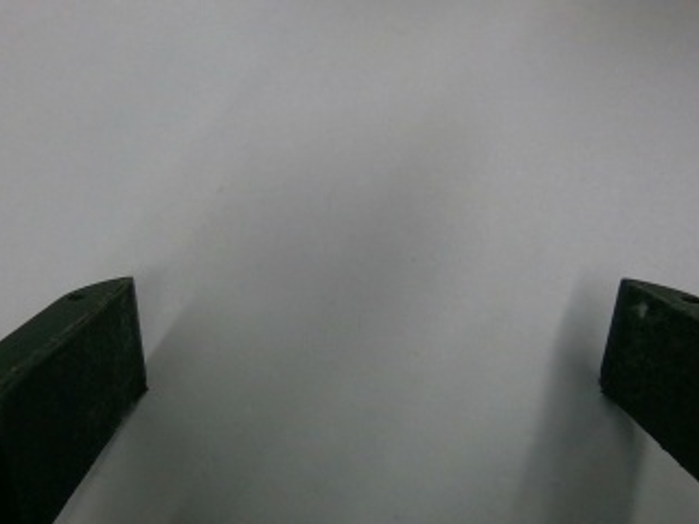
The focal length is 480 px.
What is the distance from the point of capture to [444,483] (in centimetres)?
9.0

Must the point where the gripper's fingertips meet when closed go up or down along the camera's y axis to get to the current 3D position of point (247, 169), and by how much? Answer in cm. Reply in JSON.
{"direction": "up", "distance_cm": 3.0}

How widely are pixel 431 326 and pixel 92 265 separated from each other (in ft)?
0.251

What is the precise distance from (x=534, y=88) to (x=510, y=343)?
0.071 m

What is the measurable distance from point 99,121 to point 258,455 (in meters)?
0.092

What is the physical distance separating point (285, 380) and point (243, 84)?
7.9 centimetres

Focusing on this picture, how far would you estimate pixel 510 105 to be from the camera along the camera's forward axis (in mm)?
125

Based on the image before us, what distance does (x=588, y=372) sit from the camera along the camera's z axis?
0.099m

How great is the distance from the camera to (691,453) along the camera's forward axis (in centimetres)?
7.1

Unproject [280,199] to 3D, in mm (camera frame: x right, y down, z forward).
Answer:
(-16, -15, 112)

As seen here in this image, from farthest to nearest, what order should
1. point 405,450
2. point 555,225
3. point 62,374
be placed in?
1. point 555,225
2. point 405,450
3. point 62,374

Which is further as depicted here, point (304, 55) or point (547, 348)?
point (304, 55)

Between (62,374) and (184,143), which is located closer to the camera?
(62,374)

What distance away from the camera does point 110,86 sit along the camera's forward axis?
12.4 centimetres

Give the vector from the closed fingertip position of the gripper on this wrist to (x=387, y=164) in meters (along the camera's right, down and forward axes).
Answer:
(0.004, -0.031, 0.003)

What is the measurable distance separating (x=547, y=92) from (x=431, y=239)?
5.5 cm

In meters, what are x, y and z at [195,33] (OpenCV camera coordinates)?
(-0.044, -0.064, 0.132)

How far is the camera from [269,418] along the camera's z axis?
9.3 centimetres

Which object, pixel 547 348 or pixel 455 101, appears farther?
pixel 455 101

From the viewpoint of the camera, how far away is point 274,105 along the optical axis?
123 millimetres

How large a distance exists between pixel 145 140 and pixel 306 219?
47mm

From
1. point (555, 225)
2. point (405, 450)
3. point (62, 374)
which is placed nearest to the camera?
point (62, 374)

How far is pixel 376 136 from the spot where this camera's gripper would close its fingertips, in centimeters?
4.0

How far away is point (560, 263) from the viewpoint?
0.109m

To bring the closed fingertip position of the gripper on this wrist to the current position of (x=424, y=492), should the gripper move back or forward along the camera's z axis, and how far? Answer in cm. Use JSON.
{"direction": "back", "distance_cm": 2.5}

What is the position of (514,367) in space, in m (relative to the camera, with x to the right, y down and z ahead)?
(0.034, 0.022, 0.099)

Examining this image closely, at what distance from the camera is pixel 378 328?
10.1cm
